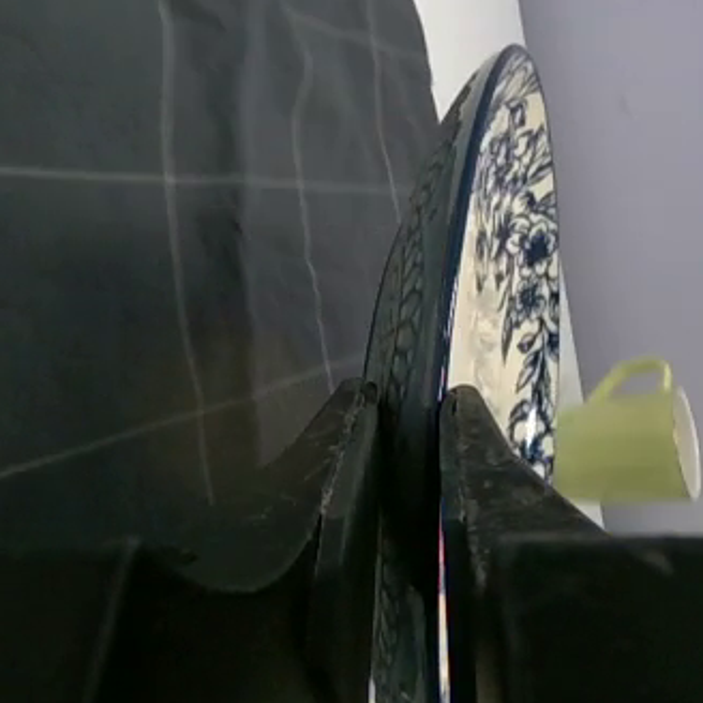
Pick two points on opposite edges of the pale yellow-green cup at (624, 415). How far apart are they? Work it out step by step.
Actual span ≈ 11.1 cm
Endpoints: (622, 364), (629, 503)
Apparent span = sqrt((629 - 622)^2 + (503 - 364)^2) = 139 px
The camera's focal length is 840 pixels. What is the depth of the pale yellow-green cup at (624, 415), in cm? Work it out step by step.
Distance = focal length * actual span / apparent span = 840 * 11.1 / 139 = 67.1 cm
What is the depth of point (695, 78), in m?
0.80
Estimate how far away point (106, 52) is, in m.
0.29
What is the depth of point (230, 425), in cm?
32.2
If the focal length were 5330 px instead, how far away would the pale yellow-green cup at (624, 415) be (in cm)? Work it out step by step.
Distance = focal length * actual span / apparent span = 5330 * 11.1 / 139 = 425.6 cm
